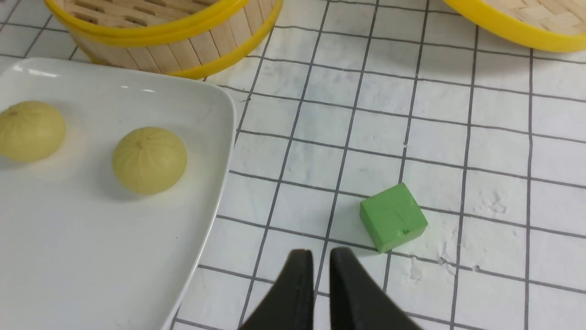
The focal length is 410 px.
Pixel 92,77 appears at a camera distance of 0.383 m.
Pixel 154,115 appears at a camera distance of 0.370 m.
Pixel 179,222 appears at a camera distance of 0.326 m.
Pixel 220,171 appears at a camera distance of 0.333 m.
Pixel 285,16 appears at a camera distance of 0.420 m.
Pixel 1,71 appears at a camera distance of 0.420 m.
